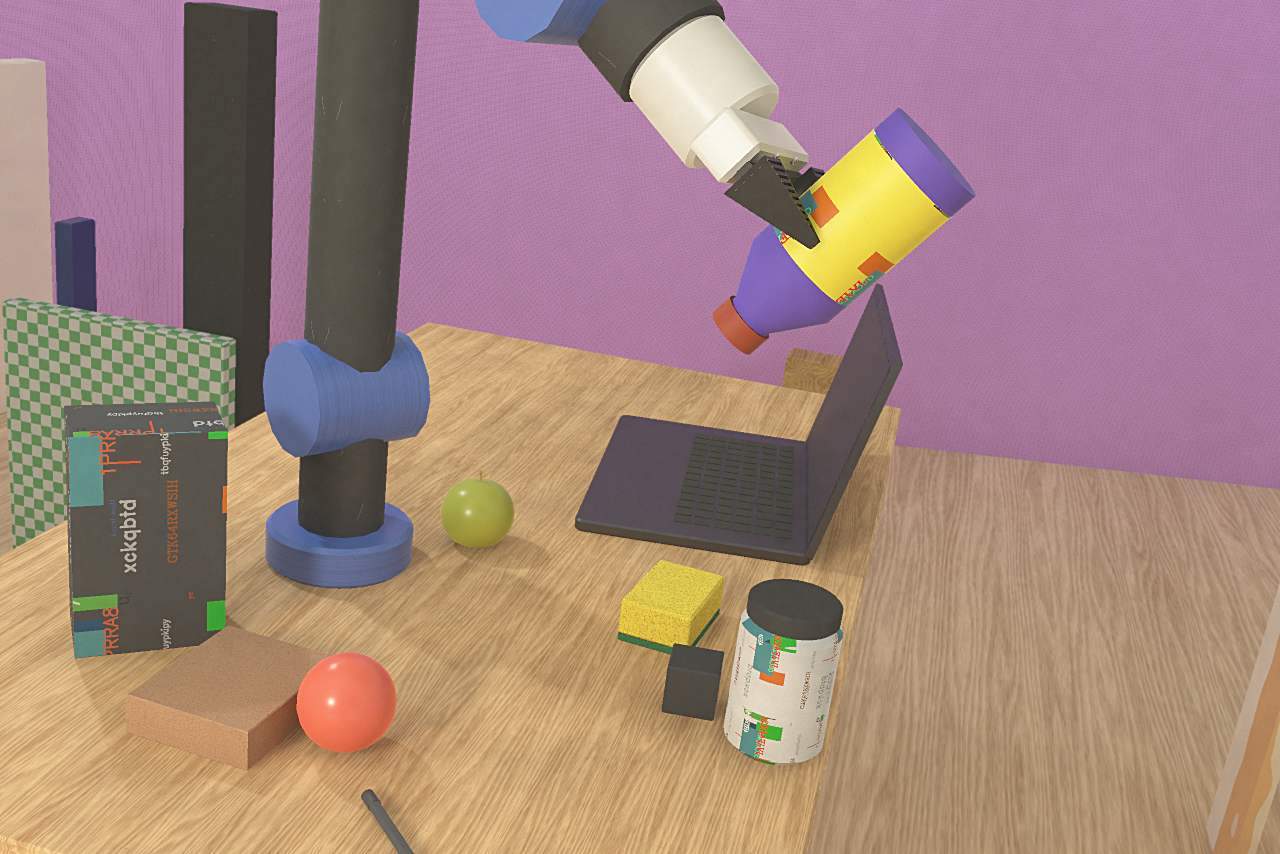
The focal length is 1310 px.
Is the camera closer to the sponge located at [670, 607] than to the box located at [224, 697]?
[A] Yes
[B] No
[B]
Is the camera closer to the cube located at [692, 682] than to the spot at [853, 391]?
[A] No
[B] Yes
[B]
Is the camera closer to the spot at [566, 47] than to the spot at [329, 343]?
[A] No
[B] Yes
[A]
